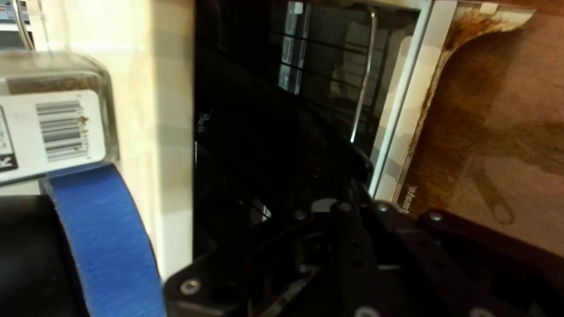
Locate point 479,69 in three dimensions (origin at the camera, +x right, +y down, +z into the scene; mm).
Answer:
(126, -58, 210)

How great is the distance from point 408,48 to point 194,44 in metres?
0.153

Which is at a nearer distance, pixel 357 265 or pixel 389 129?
pixel 357 265

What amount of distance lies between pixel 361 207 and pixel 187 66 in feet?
0.278

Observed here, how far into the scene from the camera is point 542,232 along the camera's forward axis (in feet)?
0.670

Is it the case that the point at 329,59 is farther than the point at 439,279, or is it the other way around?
the point at 329,59

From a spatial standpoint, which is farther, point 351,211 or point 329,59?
point 329,59

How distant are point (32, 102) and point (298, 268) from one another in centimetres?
11.0

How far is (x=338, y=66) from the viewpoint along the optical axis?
0.863ft

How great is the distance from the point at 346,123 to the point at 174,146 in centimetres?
17.8

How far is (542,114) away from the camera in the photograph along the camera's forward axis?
0.191 meters

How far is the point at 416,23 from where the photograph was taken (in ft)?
0.659

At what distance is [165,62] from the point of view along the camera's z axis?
101mm

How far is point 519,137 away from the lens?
0.202 metres

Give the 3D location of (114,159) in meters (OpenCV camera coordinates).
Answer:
(-0.074, 0.000, 0.141)

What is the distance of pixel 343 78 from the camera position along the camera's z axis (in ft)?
0.860

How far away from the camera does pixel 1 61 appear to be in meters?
0.117

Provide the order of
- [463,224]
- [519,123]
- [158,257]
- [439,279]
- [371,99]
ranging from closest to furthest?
[439,279], [463,224], [158,257], [519,123], [371,99]

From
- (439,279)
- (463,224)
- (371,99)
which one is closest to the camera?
(439,279)

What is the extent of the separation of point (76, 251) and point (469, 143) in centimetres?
23.5

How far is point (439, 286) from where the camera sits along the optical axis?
78 millimetres

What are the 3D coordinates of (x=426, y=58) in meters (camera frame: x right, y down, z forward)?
(0.090, -0.065, 0.206)

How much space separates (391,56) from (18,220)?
22.8 cm
